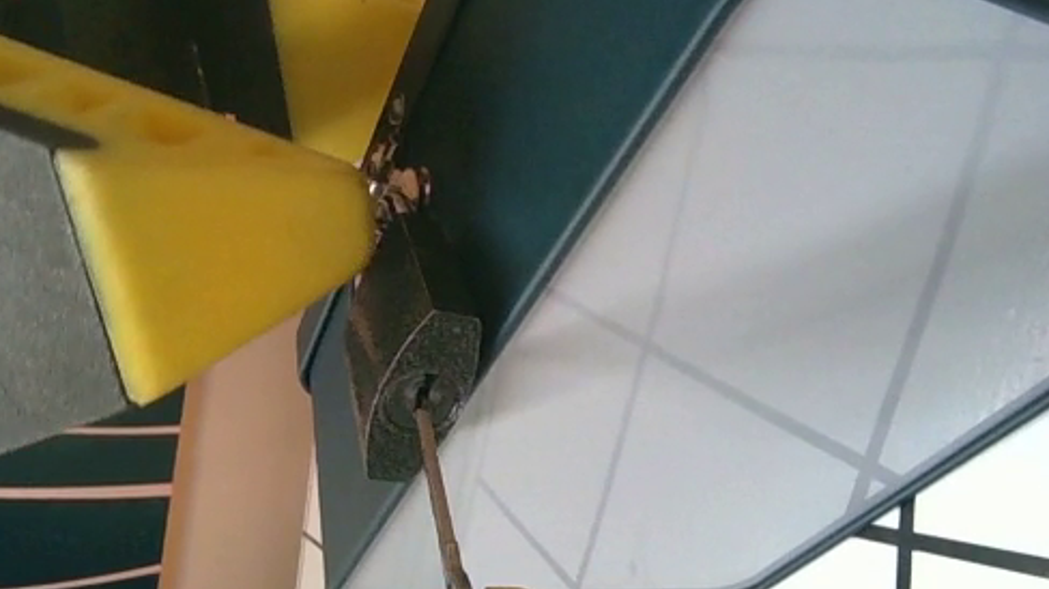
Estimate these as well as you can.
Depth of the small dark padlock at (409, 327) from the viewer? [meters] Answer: 0.125 meters.
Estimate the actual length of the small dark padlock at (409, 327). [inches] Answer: 1.7 inches.
